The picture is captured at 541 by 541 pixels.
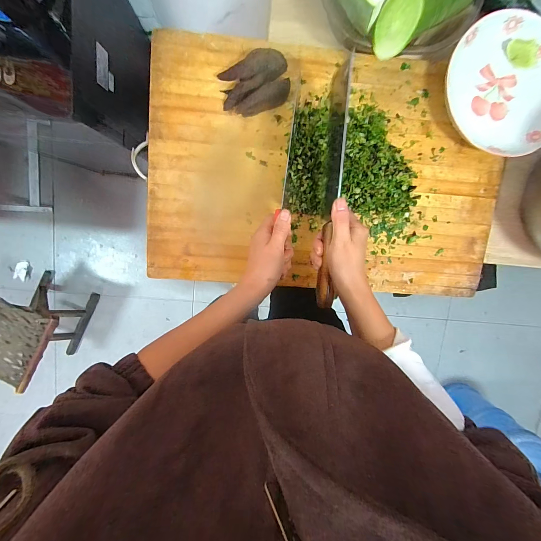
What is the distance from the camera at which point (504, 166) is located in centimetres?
46.4

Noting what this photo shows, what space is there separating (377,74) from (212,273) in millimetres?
395

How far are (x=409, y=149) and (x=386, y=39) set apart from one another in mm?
158

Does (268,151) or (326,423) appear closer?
(326,423)

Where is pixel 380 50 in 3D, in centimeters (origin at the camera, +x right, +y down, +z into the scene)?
(13.7, -27.7, 34.3)

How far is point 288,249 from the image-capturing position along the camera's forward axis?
15.19 inches

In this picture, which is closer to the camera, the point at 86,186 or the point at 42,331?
the point at 42,331

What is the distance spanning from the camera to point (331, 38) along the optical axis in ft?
1.313

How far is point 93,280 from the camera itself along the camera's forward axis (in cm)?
112.9

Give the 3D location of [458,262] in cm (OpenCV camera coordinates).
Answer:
(31.8, -1.5, 48.8)

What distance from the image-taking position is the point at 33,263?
3.544 feet

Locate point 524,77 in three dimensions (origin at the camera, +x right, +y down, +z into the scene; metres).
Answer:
(0.386, -0.296, 0.429)

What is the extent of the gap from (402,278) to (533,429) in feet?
5.458

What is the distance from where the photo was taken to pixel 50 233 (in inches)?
42.17

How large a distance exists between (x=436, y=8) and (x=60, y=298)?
4.518 ft

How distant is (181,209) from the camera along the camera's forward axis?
420 mm

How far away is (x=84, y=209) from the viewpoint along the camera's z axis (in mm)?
1073

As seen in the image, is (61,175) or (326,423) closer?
(326,423)

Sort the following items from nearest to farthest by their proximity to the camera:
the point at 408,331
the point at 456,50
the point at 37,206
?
the point at 456,50, the point at 37,206, the point at 408,331

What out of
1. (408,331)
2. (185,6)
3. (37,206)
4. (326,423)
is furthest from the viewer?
(408,331)

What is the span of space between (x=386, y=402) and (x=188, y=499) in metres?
0.130

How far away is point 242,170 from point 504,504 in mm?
411

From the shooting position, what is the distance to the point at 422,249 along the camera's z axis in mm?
473
